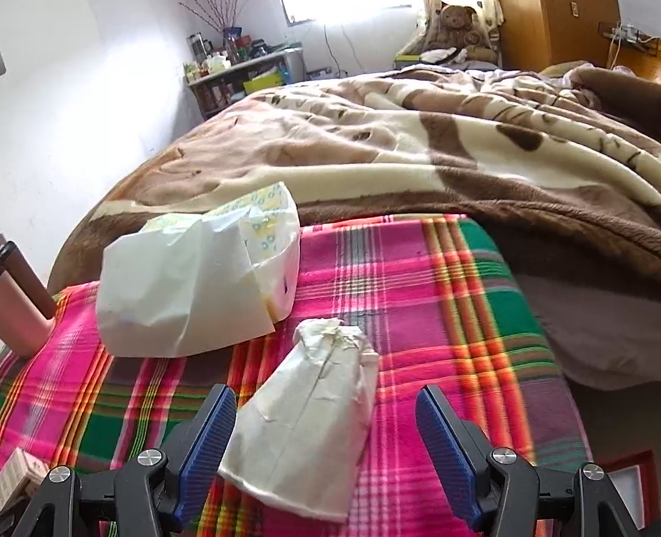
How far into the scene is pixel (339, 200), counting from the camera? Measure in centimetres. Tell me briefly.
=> It's 41.9 centimetres away.
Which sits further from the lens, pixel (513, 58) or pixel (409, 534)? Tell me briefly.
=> It would be pixel (513, 58).
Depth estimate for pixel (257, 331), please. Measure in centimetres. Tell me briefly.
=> It's roughly 18.3 centimetres from the lens.
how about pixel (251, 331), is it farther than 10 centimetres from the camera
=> yep
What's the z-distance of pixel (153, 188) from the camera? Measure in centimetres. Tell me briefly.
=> That's 55.5 centimetres.
